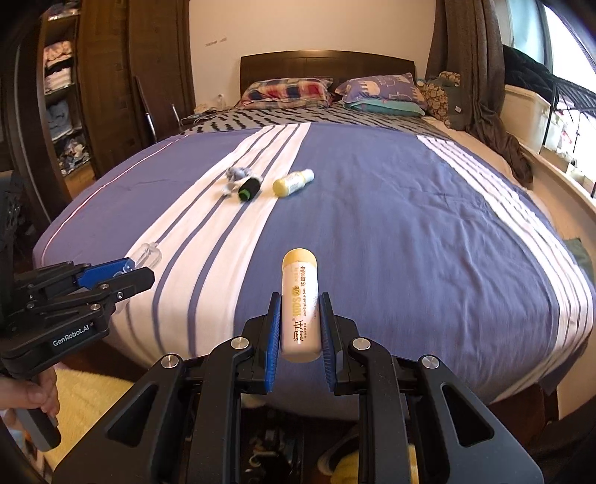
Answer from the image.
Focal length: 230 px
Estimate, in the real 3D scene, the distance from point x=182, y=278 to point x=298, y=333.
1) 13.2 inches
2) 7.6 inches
2
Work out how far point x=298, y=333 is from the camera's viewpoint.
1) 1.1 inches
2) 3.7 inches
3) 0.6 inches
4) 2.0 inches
2
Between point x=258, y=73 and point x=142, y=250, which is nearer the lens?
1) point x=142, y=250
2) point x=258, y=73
1
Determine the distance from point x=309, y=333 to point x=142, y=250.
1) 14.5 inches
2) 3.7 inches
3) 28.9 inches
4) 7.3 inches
4
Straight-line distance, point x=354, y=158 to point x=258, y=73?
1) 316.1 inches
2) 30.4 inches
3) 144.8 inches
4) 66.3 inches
4
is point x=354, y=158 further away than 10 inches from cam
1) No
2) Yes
2
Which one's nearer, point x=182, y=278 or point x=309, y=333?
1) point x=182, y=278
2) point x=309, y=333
2
